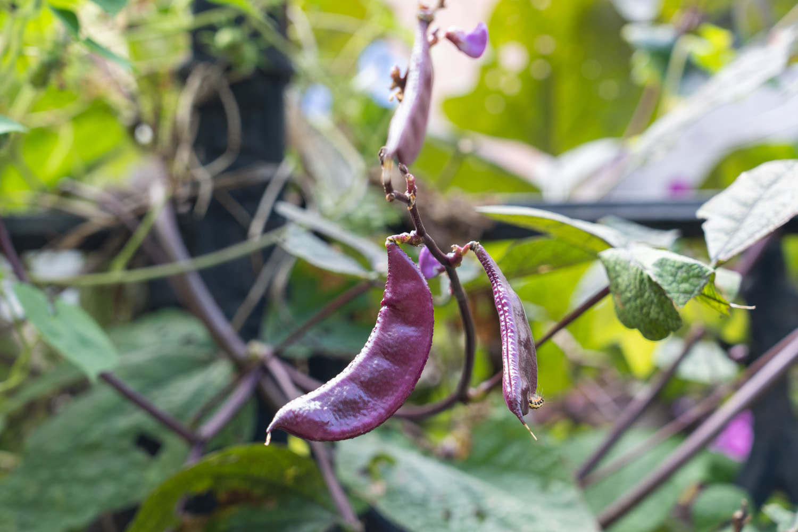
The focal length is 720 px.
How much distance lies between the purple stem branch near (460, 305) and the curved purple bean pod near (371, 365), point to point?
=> Approximately 0.05 m.
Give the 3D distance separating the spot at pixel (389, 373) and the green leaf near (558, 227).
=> I'd say 0.11 m.
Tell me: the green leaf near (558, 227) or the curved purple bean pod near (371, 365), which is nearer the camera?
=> The curved purple bean pod is nearer.
